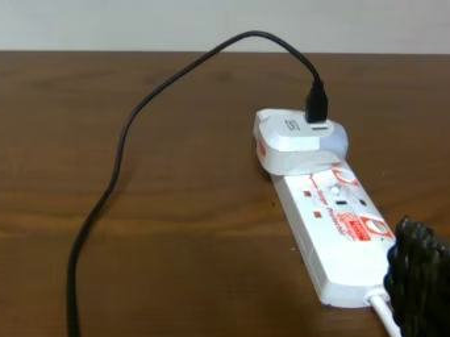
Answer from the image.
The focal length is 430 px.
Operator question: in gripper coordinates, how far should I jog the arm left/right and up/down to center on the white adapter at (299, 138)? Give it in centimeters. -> right 9.9, down 8.0
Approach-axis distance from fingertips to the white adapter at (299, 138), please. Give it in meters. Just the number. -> 0.224
